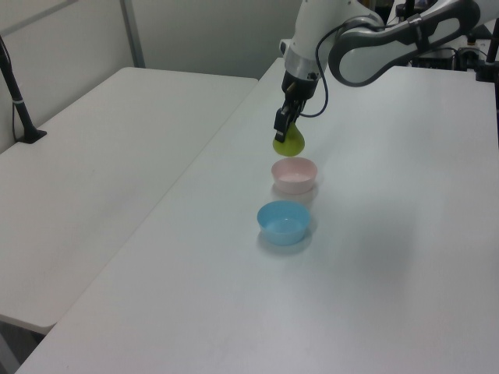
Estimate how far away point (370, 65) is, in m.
0.839
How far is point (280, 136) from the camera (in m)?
1.095
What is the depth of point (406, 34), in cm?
80.8
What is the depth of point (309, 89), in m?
1.006
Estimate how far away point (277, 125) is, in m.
1.063
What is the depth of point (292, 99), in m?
1.023
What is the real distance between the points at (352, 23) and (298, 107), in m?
0.226
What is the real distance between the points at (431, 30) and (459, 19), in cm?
4.6
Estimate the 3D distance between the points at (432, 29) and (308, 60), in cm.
24.2
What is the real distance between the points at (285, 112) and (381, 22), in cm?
25.8
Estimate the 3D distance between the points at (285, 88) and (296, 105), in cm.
5.1
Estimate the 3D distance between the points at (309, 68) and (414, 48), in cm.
21.4
